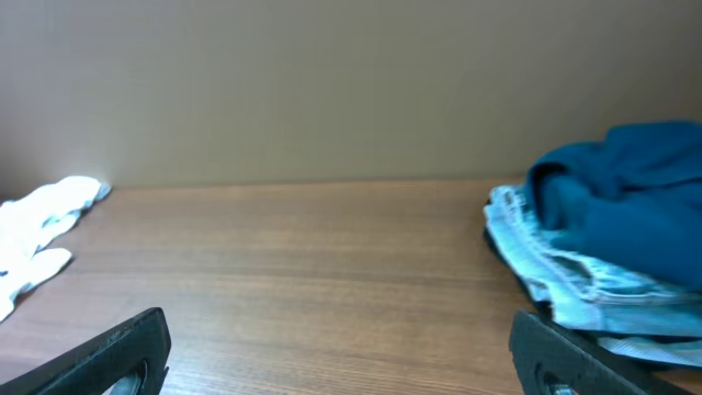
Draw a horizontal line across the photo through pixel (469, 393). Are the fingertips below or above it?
In the photo, the fingertips are above pixel (469, 393).

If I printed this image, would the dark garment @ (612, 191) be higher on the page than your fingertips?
Yes.

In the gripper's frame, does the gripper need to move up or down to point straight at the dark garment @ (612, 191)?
The gripper should go down.

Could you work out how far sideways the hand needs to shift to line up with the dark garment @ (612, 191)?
Estimate: 24.3 centimetres to the right.

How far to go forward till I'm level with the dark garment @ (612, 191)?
Looks like 22.8 centimetres.

